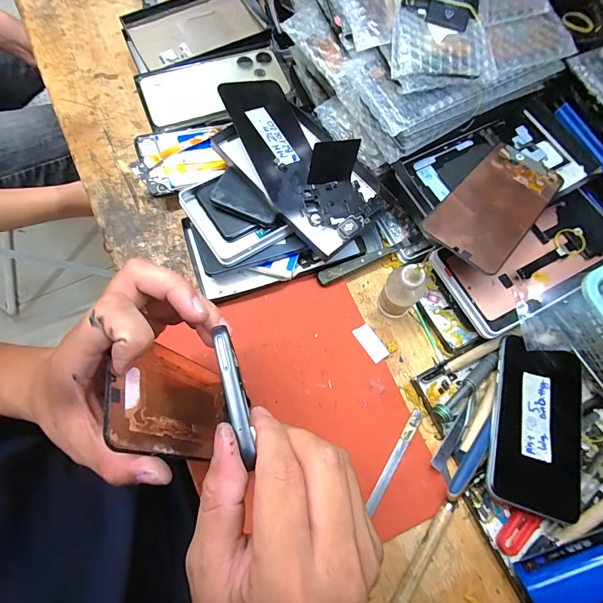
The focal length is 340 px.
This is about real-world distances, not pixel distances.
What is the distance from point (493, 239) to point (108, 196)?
0.40 m

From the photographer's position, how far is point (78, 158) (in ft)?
1.33

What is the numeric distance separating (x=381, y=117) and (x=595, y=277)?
0.778 ft

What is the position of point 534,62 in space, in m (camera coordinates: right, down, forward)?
(0.202, -0.208, 0.299)

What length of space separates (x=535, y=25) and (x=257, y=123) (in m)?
0.26

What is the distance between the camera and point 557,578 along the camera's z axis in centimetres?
26.1

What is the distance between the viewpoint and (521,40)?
30.3 cm

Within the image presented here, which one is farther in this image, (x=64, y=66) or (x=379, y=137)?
(x=64, y=66)

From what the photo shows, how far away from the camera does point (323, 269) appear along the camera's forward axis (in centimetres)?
36.5

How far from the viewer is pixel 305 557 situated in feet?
0.45

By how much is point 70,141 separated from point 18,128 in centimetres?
32.2

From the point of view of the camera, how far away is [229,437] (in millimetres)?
159

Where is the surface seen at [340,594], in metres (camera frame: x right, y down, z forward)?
(0.016, 0.117, 0.138)

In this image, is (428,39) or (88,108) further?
(88,108)

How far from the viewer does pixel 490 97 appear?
1.027 ft

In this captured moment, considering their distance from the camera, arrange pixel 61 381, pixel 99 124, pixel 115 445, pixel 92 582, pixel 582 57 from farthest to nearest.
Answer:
pixel 99 124
pixel 582 57
pixel 92 582
pixel 61 381
pixel 115 445

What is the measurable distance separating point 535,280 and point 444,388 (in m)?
0.14

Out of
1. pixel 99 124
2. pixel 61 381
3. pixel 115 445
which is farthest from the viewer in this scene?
pixel 99 124

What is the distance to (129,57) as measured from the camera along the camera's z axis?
18.42 inches

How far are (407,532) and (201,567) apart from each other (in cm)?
21.7

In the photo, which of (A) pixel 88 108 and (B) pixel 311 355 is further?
(A) pixel 88 108

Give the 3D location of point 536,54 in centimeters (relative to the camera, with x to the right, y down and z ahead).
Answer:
(20.4, -21.5, 29.9)

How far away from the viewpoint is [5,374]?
248 mm
